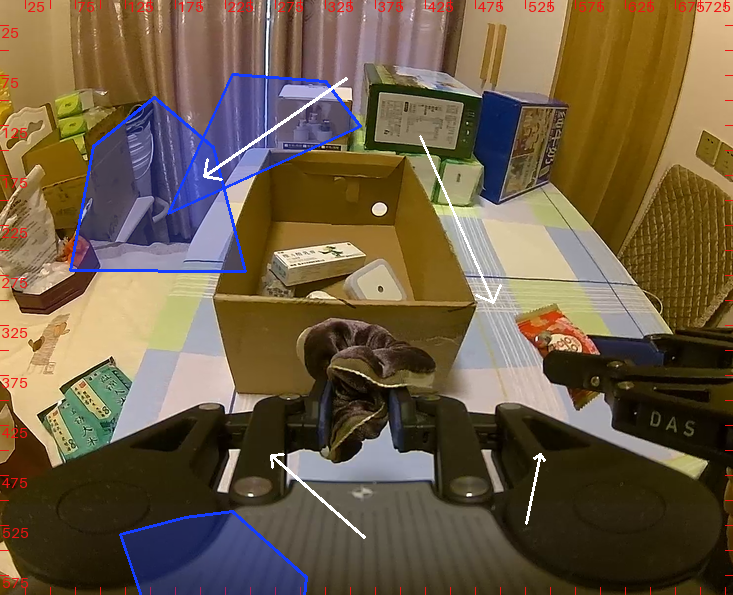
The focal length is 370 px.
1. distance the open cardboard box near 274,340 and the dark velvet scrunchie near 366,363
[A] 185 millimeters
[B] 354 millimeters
A
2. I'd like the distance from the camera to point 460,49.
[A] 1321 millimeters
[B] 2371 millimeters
A
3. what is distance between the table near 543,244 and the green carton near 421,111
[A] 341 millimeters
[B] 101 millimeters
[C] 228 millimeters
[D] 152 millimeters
A
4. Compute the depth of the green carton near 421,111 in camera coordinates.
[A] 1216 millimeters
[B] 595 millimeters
B
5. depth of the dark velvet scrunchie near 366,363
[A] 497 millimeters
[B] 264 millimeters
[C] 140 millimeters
C
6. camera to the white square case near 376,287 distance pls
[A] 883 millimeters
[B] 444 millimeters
B
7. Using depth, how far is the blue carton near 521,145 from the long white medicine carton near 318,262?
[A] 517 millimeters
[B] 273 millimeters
A
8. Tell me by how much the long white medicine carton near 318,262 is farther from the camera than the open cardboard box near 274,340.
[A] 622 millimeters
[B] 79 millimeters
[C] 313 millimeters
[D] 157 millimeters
D
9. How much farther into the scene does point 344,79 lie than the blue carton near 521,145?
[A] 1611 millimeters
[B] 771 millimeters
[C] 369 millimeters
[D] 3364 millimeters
B
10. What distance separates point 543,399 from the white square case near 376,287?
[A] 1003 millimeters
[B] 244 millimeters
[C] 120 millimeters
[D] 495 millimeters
B
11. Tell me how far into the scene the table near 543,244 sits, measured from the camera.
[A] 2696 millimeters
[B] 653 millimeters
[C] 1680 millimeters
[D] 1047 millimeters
B
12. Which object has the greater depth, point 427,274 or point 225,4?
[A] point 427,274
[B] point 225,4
B
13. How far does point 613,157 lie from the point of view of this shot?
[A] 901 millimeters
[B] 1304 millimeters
A
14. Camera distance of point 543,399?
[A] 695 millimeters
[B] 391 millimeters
B
